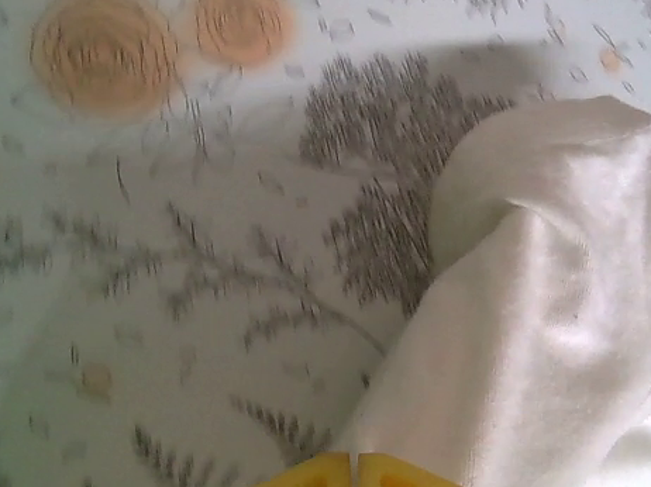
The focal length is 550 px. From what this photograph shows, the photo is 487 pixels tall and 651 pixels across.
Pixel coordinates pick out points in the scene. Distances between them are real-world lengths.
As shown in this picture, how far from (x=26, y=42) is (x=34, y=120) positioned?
0.022 meters

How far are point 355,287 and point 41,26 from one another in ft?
0.392

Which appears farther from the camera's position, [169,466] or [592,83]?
[592,83]

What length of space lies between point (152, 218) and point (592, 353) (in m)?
0.133

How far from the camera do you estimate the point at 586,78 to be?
0.710ft

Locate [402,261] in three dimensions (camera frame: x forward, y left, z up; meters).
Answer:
(0.187, -0.026, -0.006)

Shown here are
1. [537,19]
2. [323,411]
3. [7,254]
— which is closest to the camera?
[7,254]

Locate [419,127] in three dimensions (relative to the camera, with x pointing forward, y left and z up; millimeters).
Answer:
(193, -33, 40)

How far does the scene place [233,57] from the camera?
175 mm

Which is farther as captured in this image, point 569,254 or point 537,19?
point 537,19

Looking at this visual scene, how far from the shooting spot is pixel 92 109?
0.162 meters

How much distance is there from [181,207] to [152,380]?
52 millimetres

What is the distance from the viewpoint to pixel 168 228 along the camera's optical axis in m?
0.166

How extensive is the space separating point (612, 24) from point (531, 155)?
0.329 feet

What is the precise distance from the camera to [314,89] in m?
0.182

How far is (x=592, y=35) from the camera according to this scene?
8.61 inches

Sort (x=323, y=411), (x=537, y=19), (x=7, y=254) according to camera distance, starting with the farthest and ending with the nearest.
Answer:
1. (x=537, y=19)
2. (x=323, y=411)
3. (x=7, y=254)

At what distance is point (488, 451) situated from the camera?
0.133 metres

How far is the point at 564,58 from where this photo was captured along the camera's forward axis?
0.214 metres

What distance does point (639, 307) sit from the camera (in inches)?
6.22

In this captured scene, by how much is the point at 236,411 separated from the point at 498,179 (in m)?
0.106

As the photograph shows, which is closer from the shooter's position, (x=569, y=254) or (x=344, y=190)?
(x=569, y=254)

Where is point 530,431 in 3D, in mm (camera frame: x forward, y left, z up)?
(142, -55, -50)
